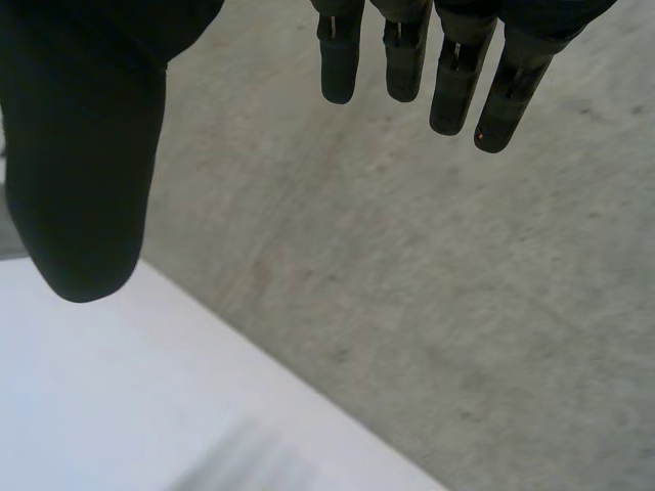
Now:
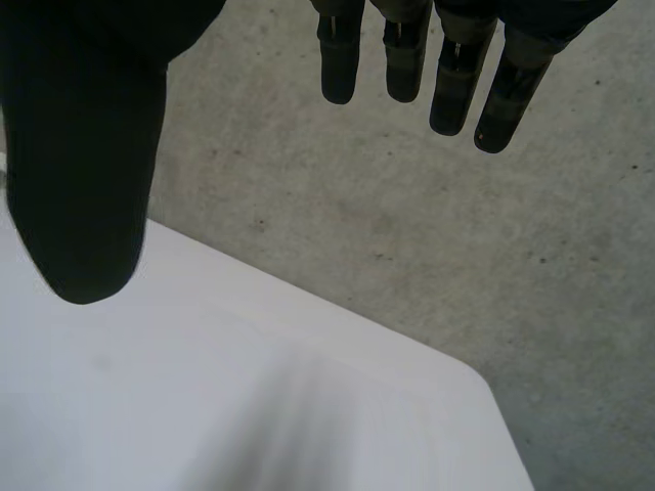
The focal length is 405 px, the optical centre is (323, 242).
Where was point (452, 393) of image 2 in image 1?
out of view
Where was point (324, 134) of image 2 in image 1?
[426, 276]
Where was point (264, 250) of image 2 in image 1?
[340, 382]
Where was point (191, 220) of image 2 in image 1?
[271, 335]
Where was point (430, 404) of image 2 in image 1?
out of view
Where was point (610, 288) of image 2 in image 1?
out of view
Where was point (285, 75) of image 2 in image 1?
[395, 213]
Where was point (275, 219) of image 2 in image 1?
[358, 352]
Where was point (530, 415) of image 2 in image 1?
out of view
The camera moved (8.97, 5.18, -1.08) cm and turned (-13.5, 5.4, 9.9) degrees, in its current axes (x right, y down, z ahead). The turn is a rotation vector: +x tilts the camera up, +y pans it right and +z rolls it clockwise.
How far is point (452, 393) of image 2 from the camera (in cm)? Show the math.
In image 1: out of view, so can't triangulate
Estimated depth ≈ 57.1 cm
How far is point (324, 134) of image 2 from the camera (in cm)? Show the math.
In image 1: (426, 276)
Lens distortion: small
With the camera's turn undone = (426, 276) rotated by (13.5, -5.4, -9.9) degrees = (383, 166)
Parallax in x = 383 - 324 = 59 px
Pixels from centre = 383 - 323 = 60 px
Depth = (focal length * move right - pixels from centre * move ahead) / parallax = (405 * 8.97 - 60 * (-1.08)) / 59 = (3632.85 - (-64.8)) / 59 = 3697.65 / 59 = 62.7 cm
